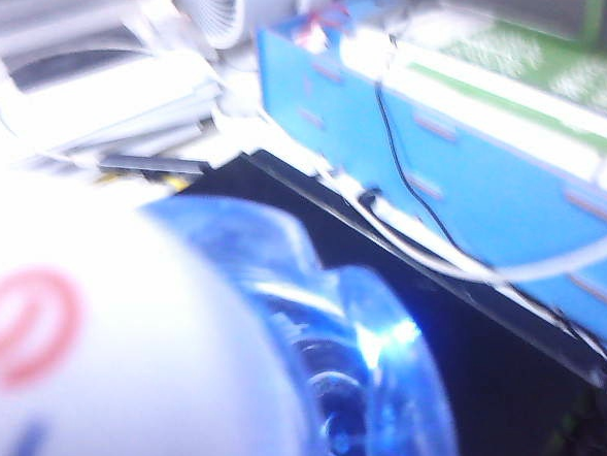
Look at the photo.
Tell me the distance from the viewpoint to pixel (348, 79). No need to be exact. Roughly 44 centimeters.
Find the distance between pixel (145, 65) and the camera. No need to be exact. Roughly 63 centimeters.
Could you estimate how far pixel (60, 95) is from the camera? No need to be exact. Roughly 58 centimeters.
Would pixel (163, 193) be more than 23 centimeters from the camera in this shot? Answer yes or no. Yes.
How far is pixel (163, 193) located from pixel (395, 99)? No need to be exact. Roughly 25 centimeters.
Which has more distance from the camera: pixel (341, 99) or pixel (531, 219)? Pixel (341, 99).
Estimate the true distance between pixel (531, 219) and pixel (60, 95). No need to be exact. Roughly 54 centimeters.
